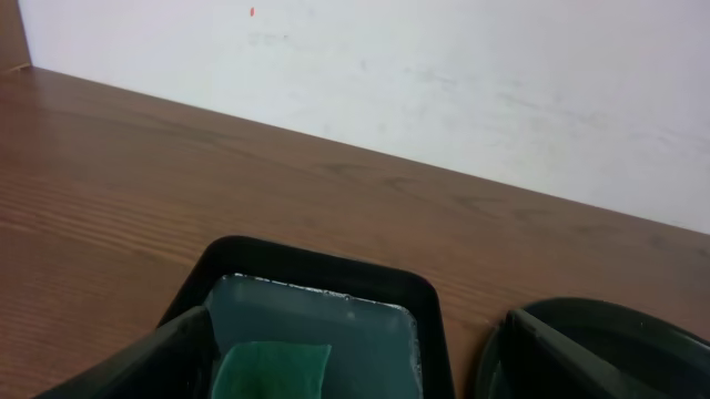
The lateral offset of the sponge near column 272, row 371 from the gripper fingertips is 5.2 centimetres left.
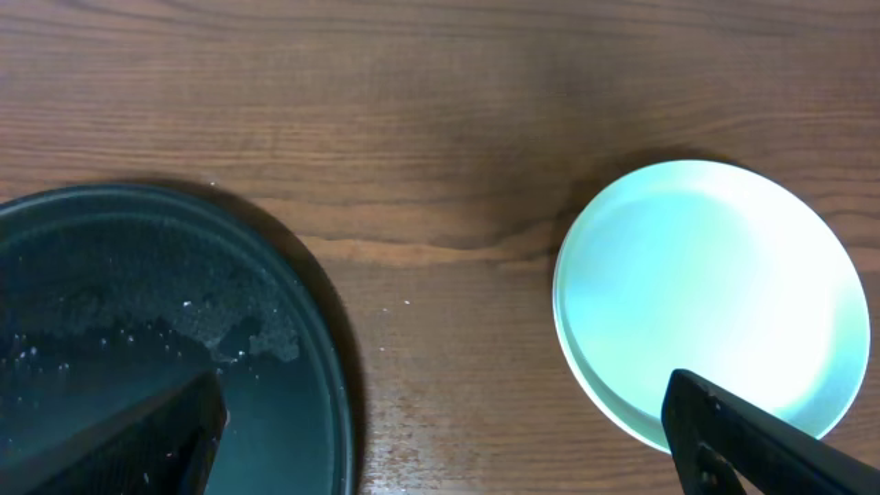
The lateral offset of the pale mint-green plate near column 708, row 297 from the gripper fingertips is 18.4 centimetres right.
